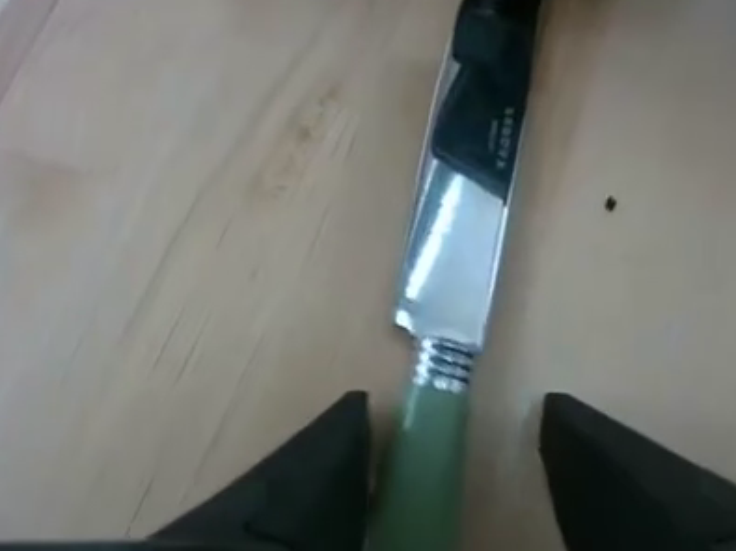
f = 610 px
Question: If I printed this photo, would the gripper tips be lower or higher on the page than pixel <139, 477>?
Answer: Higher

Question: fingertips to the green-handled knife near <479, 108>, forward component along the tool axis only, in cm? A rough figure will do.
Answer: Approximately 1 centimetre

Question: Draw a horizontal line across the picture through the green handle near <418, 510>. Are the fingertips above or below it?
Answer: Above

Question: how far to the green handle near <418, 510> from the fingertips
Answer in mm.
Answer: Approximately 23 millimetres

